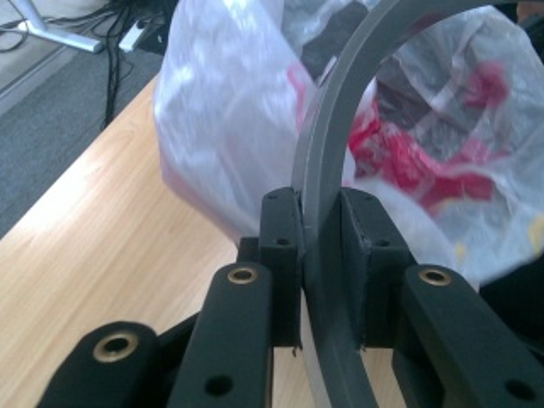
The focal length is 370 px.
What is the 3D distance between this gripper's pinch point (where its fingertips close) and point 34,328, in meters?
0.459

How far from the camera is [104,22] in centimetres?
188.7

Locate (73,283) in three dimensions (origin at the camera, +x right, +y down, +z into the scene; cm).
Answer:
(-24.8, 9.9, 46.6)

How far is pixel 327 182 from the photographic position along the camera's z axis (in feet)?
0.317

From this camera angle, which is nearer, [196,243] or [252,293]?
[252,293]

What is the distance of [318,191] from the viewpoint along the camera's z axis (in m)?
0.096

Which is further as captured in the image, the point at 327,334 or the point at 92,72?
the point at 92,72

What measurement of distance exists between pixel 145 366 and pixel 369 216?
0.057 m

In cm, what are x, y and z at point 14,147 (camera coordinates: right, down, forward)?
(-100.1, -22.2, 144.9)

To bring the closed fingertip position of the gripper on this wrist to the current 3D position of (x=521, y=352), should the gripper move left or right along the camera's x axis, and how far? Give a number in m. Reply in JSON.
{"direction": "right", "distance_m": 0.022}

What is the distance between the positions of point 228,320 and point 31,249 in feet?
1.767

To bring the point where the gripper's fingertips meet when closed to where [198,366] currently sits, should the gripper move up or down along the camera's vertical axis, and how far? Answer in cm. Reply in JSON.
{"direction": "down", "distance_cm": 1.7}

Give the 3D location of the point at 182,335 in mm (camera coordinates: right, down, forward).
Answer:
(-17, 25, 70)

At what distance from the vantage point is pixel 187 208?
51.8cm

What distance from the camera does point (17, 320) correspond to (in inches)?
17.47

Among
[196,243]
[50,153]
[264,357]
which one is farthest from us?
[50,153]

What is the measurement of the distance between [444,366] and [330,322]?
35 mm

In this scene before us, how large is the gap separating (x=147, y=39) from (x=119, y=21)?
25.5 cm

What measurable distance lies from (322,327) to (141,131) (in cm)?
58.5

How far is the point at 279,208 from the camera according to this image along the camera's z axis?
96 mm

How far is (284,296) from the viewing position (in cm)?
8.0

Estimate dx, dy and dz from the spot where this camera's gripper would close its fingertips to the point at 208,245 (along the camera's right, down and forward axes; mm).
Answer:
(-96, 48, 371)

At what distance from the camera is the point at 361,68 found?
10.2cm

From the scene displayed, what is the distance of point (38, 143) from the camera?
57.20 inches

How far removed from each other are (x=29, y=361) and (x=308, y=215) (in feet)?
1.514

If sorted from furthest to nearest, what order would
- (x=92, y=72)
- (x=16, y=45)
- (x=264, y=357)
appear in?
1. (x=16, y=45)
2. (x=92, y=72)
3. (x=264, y=357)

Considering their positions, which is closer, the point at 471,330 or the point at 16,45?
the point at 471,330
